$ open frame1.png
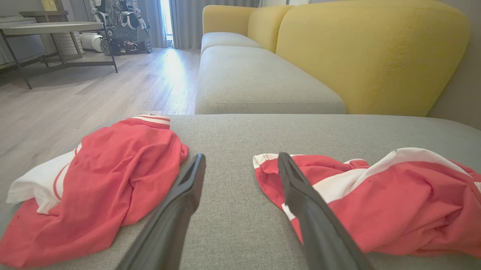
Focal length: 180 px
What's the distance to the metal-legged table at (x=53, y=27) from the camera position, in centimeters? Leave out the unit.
135.0

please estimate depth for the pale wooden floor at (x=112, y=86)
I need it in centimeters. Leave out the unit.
156.0

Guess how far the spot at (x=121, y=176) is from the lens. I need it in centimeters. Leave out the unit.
21.5

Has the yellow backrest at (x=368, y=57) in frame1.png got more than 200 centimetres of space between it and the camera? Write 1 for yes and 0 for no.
0

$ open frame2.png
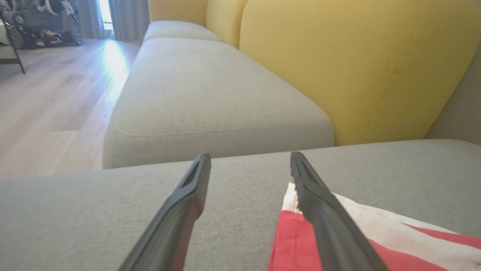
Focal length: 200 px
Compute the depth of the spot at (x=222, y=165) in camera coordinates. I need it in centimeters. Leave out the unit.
27.4

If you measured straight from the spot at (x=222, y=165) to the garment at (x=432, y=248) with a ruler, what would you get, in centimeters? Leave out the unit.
23.0

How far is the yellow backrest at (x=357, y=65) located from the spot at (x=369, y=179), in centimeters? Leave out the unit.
36.6

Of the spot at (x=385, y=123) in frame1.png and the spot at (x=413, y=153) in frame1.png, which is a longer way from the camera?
spot at (x=385, y=123) in frame1.png

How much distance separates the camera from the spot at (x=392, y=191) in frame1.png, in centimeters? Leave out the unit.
19.9

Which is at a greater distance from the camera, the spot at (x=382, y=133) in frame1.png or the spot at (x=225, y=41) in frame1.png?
spot at (x=225, y=41) in frame1.png

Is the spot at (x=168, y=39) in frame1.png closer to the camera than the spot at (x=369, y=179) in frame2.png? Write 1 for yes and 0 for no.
0

